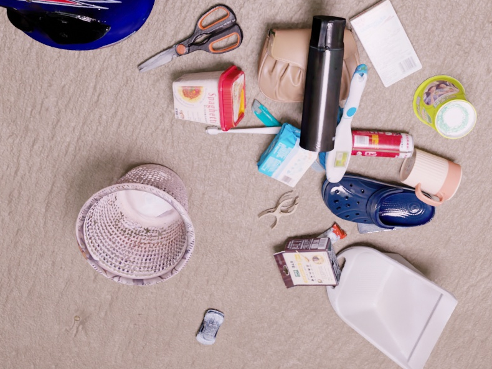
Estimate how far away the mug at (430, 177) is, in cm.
120.9
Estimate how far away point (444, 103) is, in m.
1.084
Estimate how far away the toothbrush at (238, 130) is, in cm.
120.1
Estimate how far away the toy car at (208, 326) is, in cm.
139.8
